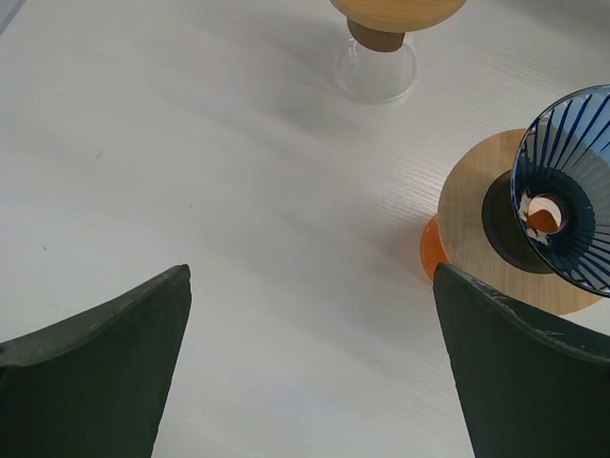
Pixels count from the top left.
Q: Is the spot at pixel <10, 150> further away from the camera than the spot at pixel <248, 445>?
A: Yep.
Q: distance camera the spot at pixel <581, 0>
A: Roughly 433 mm.
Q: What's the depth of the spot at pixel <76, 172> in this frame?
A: Roughly 428 mm.
